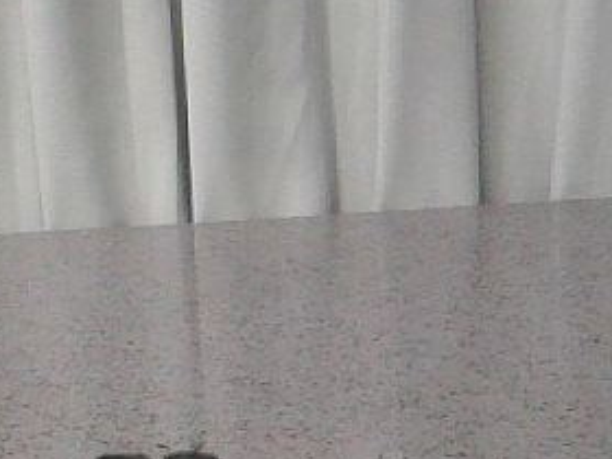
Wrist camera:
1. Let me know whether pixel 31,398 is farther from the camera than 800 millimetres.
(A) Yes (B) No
B
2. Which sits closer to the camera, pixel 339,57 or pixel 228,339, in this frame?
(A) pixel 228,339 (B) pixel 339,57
A
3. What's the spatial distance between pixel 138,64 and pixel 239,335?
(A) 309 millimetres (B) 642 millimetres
A
